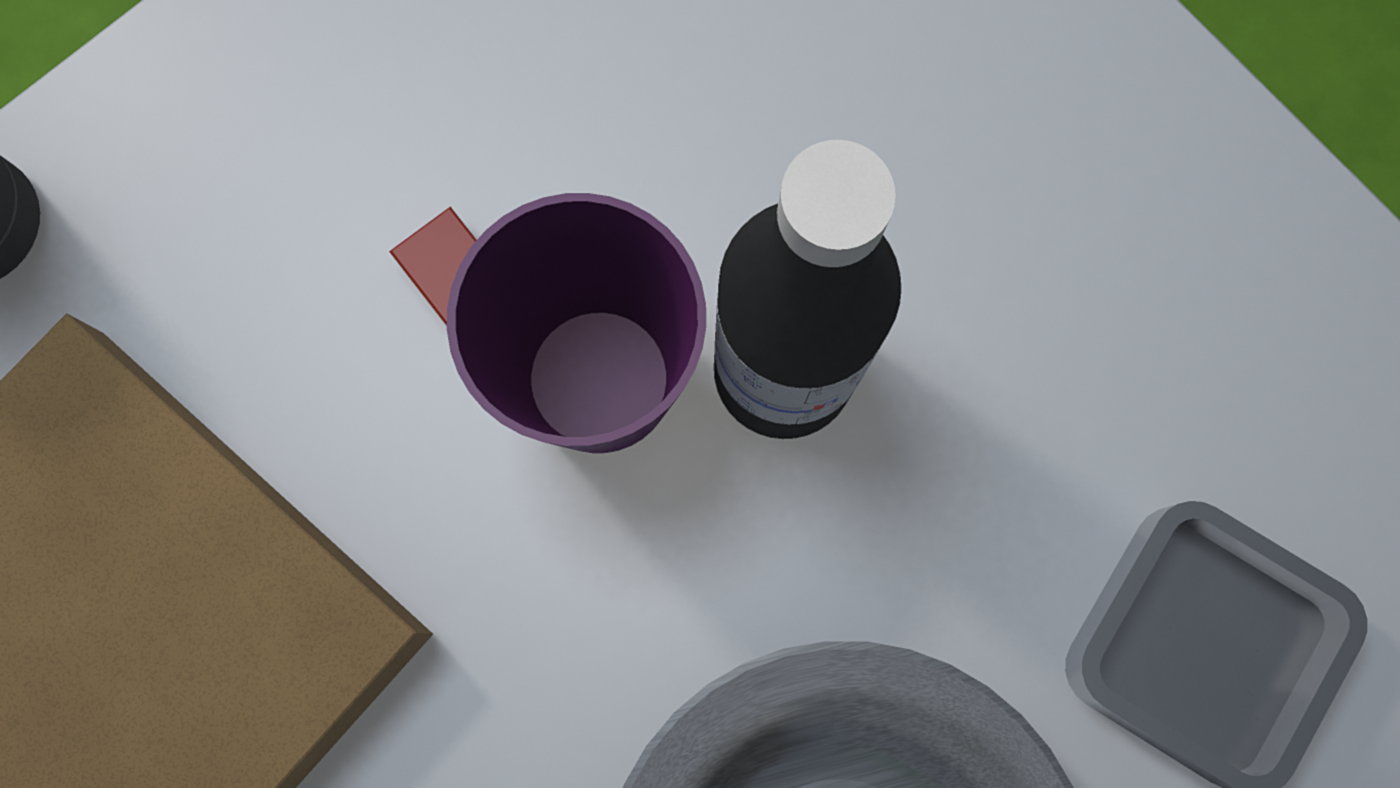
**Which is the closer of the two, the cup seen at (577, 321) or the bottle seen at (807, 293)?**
the bottle

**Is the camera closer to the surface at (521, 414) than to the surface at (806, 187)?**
no

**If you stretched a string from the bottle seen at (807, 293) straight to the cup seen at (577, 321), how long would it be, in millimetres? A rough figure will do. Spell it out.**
two hundred two millimetres

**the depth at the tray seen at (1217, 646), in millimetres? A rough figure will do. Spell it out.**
five hundred seventy millimetres

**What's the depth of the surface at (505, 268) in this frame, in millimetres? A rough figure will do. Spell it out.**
five hundred thirteen millimetres

